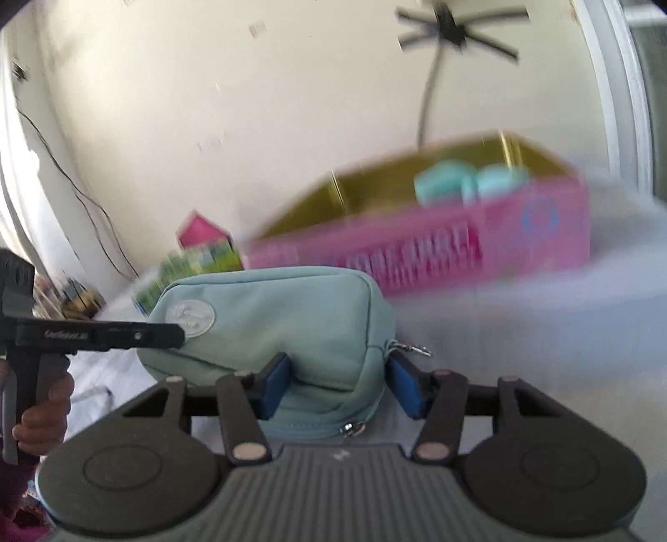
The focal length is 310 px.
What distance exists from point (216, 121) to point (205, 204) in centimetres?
20.7

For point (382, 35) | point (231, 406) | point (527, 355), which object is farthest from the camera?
point (382, 35)

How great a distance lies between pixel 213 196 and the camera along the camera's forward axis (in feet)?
2.103

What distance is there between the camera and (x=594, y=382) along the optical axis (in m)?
0.108

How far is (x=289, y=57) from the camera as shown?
0.427m

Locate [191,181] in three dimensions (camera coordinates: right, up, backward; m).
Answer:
(-0.354, 0.260, -0.633)

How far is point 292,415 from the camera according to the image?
0.408ft

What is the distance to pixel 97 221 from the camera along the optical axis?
0.748m

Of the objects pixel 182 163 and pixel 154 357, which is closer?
pixel 154 357

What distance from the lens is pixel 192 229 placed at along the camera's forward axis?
0.530 m

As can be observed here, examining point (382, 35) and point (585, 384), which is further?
point (382, 35)

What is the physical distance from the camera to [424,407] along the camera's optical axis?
0.089 m

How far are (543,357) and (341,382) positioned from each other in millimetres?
107

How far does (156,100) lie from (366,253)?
68.5 cm

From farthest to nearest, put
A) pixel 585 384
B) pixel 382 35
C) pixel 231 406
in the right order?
pixel 382 35
pixel 585 384
pixel 231 406

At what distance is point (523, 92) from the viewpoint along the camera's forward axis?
1.158ft

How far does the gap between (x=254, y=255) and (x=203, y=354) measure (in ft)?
0.427

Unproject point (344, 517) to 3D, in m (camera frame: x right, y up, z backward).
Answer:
(0.000, -0.037, -0.041)

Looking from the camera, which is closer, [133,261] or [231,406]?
[231,406]

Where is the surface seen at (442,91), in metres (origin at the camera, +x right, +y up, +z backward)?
(0.162, 0.324, -0.403)

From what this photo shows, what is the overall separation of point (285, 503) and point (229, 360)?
10.7 cm

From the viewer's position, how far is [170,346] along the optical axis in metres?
0.151

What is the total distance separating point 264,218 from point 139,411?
2.014 feet
